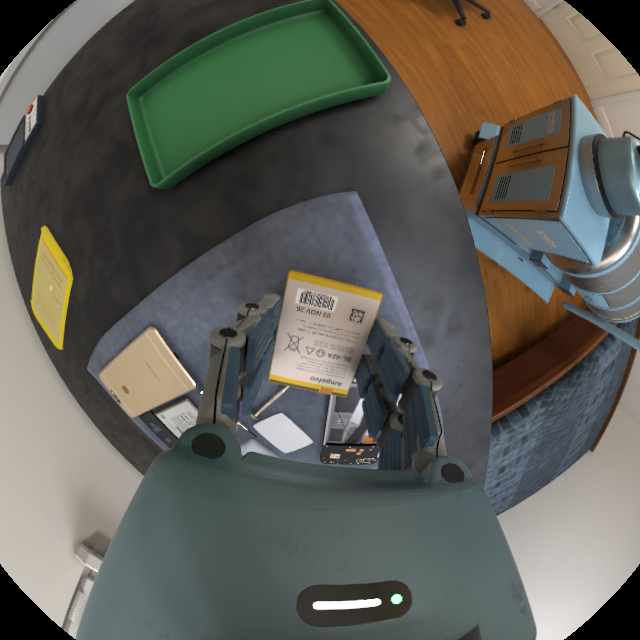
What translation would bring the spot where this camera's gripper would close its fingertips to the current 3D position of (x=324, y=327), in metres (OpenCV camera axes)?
(0.002, -0.015, 0.010)

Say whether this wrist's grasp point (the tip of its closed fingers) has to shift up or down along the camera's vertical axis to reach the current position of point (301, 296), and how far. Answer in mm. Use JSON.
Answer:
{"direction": "up", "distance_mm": 35}

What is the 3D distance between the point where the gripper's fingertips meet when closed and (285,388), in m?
0.089

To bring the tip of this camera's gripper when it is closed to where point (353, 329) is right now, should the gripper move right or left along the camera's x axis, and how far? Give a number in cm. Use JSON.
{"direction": "right", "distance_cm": 2.1}

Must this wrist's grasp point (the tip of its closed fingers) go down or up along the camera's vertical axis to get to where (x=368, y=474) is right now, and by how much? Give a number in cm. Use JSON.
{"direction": "down", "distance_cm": 1.8}

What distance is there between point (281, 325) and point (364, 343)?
57 mm

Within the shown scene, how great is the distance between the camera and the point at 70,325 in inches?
8.12

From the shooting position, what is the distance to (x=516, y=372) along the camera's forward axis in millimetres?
819

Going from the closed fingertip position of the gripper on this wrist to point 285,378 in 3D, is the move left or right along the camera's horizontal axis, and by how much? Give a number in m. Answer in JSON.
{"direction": "left", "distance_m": 0.026}

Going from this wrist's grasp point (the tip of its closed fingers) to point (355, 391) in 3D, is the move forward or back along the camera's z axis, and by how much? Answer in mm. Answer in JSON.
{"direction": "forward", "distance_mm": 72}

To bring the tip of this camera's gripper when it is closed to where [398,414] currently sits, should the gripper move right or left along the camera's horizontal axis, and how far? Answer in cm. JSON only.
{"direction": "right", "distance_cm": 3.9}

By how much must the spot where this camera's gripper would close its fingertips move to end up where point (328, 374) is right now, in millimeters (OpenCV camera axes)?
(5, 19, 24)

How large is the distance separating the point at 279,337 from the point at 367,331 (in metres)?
0.059

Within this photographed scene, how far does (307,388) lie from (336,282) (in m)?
0.082

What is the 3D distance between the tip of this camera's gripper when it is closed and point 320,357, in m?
0.020

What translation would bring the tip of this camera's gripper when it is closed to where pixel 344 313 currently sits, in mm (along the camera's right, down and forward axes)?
(15, -24, 7)

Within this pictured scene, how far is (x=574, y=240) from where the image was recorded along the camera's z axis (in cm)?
30.4

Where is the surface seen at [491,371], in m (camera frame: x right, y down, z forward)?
(0.191, 0.057, 0.220)

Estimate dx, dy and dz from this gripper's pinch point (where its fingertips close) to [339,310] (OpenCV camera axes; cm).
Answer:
(1.2, -2.6, 0.6)

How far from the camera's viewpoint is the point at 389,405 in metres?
0.121
